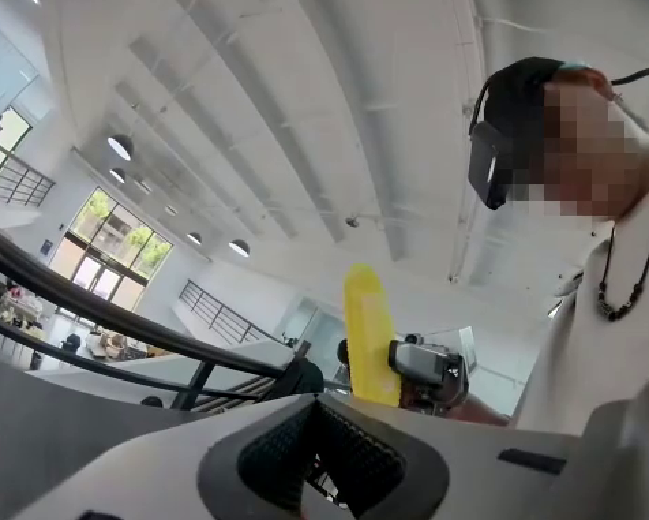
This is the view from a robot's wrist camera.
Please tell me whether the corn cob located at (368, 341) or the spot at (368, 412) is farther from the camera.
=> The more distant is the corn cob located at (368, 341).
How much distance separates the camera from the spot at (374, 444), in cm? No need to be exact.
=> The depth is 6 centimeters.
Report the point-to-point distance between the spot at (368, 412) and the corn cob located at (368, 341). (in cm) No need to be exact.
=> Looks like 12 centimeters.
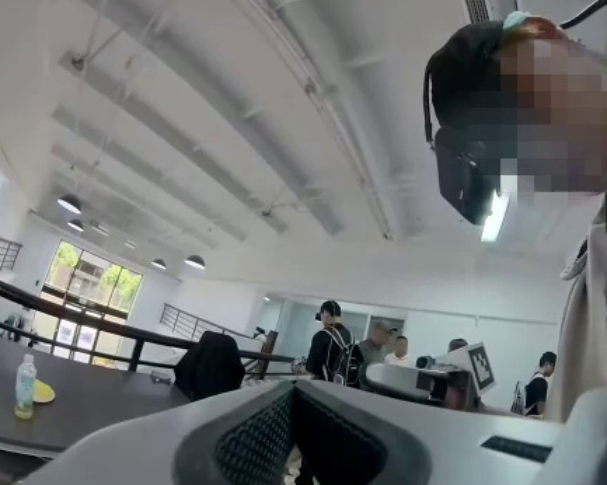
How much distance separates the camera from the spot at (168, 417), in cm? No need to be exact.
=> The depth is 5 centimeters.
Report the point-to-point distance between the spot at (426, 417) and the spot at (411, 452). (in cm) No need to be exact.
=> Looks like 2 centimeters.
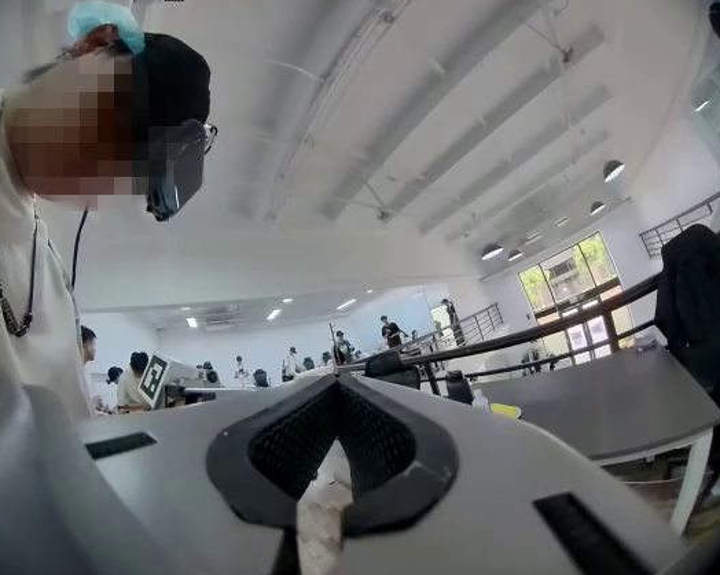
How much distance separates the camera from the spot at (171, 404), in cm? No need to be exact.
=> The depth is 16 centimeters.
Report the point-to-point distance between the spot at (162, 375) and the spot at (194, 400). (in cm) No need to be exact.
=> Looks like 5 centimeters.
